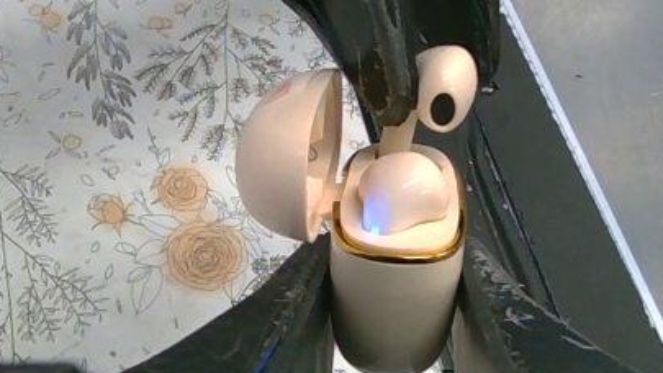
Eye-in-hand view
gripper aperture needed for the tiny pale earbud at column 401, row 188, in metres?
0.014 metres
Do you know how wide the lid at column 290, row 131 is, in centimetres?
1.7 centimetres
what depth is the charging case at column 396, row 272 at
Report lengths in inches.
4.3 inches
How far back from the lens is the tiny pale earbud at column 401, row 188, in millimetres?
114 millimetres
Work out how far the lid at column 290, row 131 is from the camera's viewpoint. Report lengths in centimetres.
11.5 centimetres
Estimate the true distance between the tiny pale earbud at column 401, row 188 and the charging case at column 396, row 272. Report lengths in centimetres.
1.4 centimetres
